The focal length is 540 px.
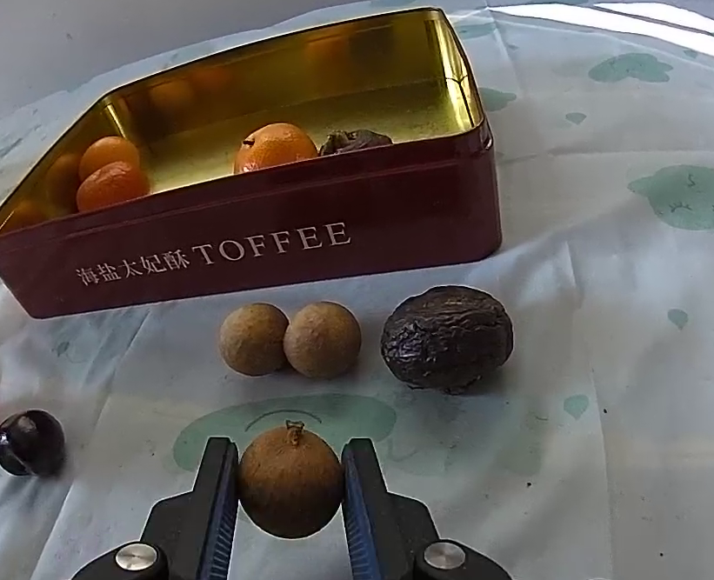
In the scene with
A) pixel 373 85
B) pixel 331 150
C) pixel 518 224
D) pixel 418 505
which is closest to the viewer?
pixel 418 505

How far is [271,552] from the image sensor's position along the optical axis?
130 millimetres

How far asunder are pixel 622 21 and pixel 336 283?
34.6cm

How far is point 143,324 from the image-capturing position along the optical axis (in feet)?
0.690

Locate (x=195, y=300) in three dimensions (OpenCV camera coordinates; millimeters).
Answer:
(-67, 4, 216)

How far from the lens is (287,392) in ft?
0.559

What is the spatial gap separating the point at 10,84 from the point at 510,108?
886 mm

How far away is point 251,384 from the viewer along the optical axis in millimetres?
176

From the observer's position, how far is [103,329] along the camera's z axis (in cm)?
21.5

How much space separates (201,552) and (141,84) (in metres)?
0.339

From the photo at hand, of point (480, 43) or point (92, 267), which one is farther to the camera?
point (480, 43)

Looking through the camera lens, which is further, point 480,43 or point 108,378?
point 480,43

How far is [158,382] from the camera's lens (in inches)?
7.31

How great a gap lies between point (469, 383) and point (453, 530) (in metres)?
0.042

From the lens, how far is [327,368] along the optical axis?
0.533 feet

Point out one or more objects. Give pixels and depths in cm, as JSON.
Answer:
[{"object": "brown longan", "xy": [290, 484], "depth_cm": 10.3}, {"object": "open red toffee tin", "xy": [258, 258], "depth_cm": 20.1}, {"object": "smooth dark fruit", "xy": [30, 443], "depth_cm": 15.4}]

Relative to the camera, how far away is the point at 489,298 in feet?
0.488

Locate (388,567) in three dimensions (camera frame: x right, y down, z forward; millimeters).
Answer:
(6, 41, 72)
